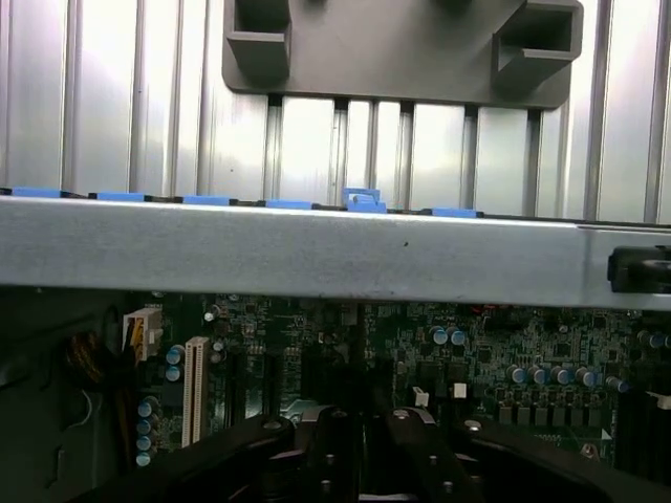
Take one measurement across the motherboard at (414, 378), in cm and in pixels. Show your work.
Physical size ≈ 27.9 cm
Edge pixels: (139, 380), (628, 378)
Size in the image = sqrt((628 - 139)^2 + (380 - 378)^2) = 489 px
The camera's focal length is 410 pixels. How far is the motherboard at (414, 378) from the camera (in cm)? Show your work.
Depth = focal length * physical size / size in the image = 410 * 27.9 / 489 = 23.4 cm
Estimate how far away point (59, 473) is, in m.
0.172
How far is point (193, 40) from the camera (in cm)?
24.6
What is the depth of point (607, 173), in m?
0.255
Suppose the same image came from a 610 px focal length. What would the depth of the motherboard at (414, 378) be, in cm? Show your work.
Depth = focal length * physical size / size in the image = 610 * 27.9 / 489 = 34.8 cm
